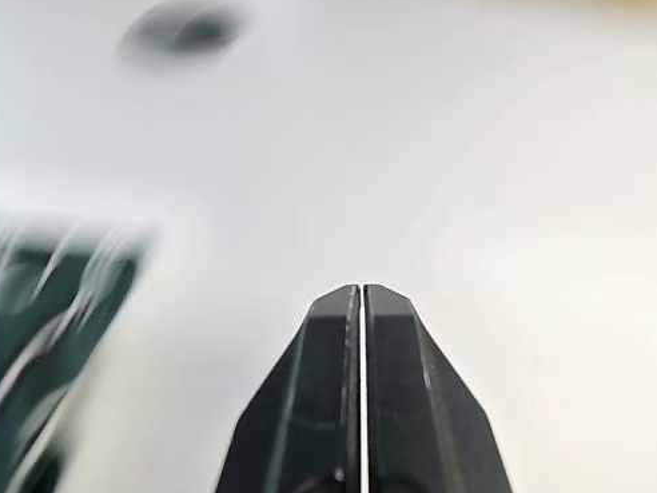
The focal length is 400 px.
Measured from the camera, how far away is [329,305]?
7.9 centimetres

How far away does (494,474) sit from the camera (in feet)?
0.17

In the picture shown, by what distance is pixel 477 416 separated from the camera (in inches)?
2.27

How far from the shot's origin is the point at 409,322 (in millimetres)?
72

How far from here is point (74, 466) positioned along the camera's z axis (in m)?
0.09

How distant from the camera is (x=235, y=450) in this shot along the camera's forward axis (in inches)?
2.23

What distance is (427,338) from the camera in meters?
0.07

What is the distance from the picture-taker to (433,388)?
0.196ft

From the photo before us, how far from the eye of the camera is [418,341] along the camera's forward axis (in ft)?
0.22
